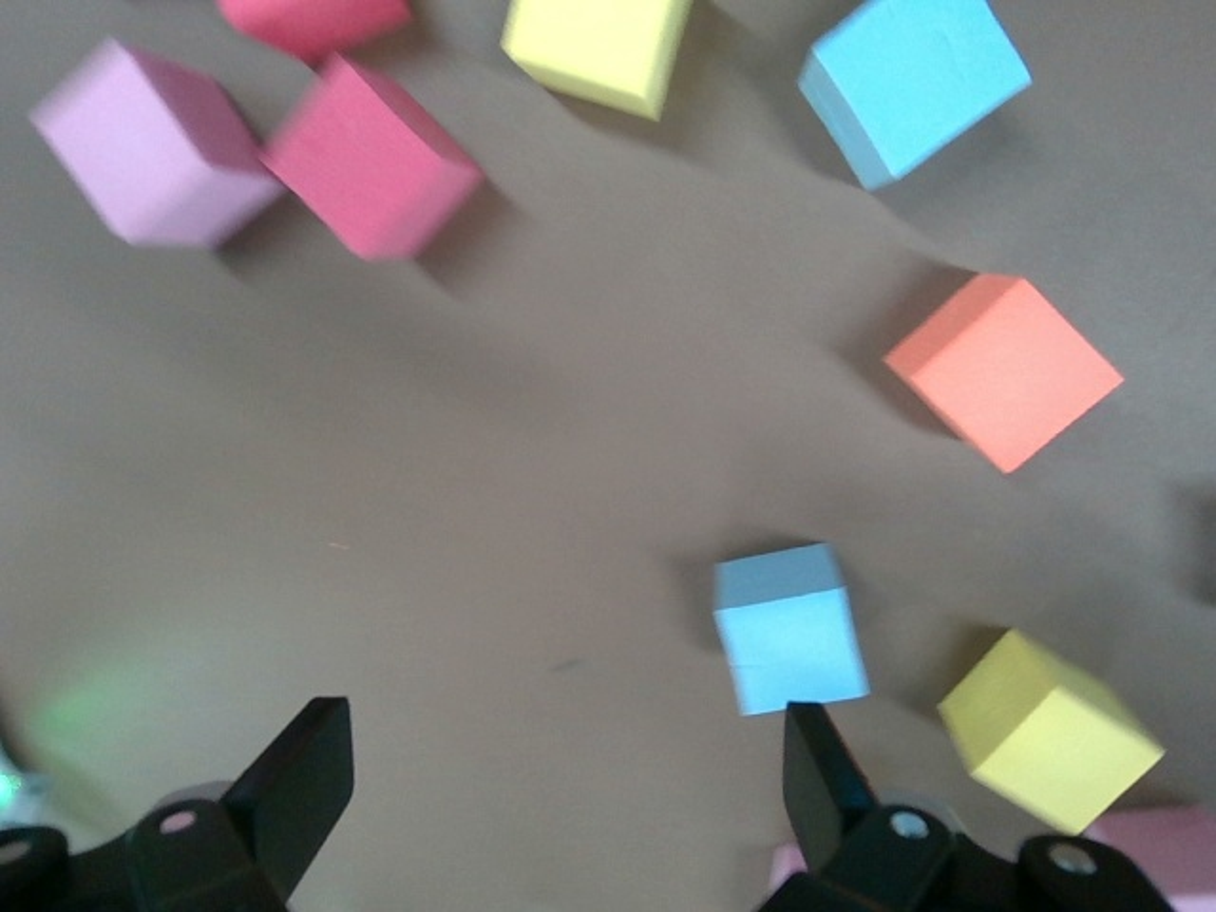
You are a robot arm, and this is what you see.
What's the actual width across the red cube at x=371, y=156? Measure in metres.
roughly 0.086 metres
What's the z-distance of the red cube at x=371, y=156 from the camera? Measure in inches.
roughly 12.7 inches
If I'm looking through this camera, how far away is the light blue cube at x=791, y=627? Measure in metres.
roughly 0.352 metres
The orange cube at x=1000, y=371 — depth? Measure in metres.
roughly 0.309 metres
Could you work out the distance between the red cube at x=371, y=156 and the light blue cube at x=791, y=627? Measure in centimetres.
roughly 28.8 centimetres
